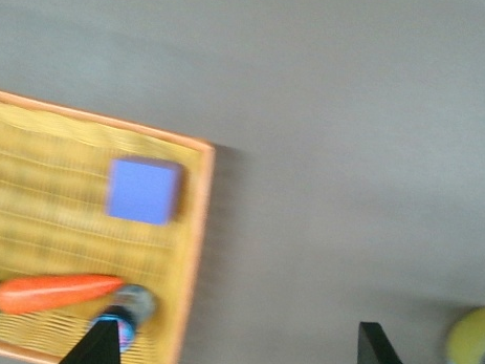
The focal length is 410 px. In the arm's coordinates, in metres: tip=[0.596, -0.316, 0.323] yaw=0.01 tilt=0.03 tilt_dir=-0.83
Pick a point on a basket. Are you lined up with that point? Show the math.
Basket: pixel (26, 216)
Going straight down, the gripper lands at: (250, 214)
Gap right in the picture: about -0.268 m
Gap up in the picture: about 0.003 m
Picture right, in the arm's axes = (cos(yaw), sin(yaw)) = (cos(0.01), sin(0.01)) = (1.000, 0.010)
Picture up, in the arm's axes = (-sin(yaw), cos(yaw)) = (-0.010, 1.000)
Move = gap right * picture right + gap up * picture up = -0.268 * (1.000, 0.010) + 0.003 * (-0.010, 1.000) = (-0.268, 0.000) m
Target = tip + move = (0.596, -0.316) + (-0.268, 0.000) = (0.328, -0.316) m
Length of the move = sqrt((-0.268)^2 + 0.000^2) = 0.268 m
Lined up (within 0.02 m)? 0.268 >= 0.02, so no
